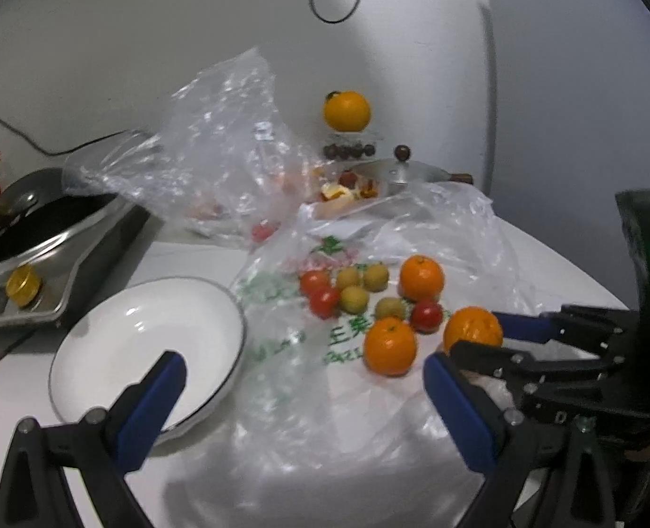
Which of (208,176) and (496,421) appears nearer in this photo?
(496,421)

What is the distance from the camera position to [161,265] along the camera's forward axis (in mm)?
345

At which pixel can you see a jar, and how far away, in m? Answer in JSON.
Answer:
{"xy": [347, 110], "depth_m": 0.512}

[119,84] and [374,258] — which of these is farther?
[119,84]

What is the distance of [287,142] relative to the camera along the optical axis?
38.5 cm

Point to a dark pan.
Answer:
(40, 219)

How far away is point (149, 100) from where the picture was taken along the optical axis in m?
0.475

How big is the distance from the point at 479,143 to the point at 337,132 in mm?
559

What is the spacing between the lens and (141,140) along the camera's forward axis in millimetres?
436

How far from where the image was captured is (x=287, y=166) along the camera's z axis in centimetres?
38.2

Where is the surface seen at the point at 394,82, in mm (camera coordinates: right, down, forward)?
(190, -472, 631)

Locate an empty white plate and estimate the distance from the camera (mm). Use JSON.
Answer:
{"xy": [115, 346], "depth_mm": 203}

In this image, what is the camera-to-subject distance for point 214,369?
188 mm

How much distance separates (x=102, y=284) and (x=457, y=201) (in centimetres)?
45.5

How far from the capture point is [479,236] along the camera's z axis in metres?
0.278

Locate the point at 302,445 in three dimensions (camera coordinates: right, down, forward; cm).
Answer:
(-1.1, 10.8, 14.7)

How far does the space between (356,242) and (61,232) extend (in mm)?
356

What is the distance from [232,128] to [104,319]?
0.272 metres

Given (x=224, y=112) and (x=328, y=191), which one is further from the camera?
(x=328, y=191)

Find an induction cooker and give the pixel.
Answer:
[35,271]

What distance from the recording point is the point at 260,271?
0.275 meters
